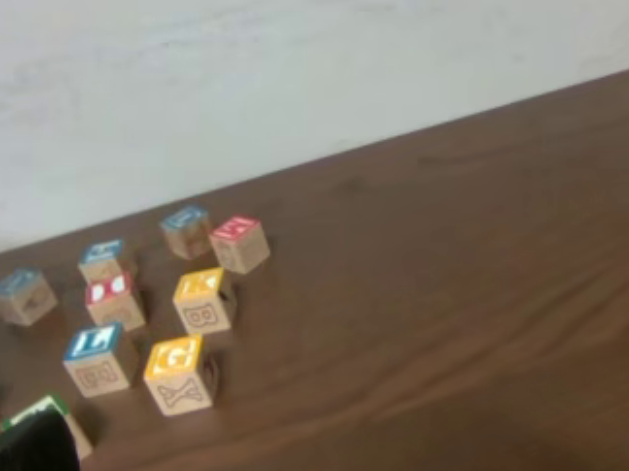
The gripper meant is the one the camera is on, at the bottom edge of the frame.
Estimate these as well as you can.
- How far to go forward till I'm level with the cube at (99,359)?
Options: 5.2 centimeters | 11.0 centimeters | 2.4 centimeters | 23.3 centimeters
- 23.3 centimeters
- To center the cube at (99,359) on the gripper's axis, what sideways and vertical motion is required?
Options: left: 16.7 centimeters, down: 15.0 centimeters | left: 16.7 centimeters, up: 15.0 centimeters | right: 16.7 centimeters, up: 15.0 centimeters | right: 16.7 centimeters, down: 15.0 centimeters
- left: 16.7 centimeters, down: 15.0 centimeters
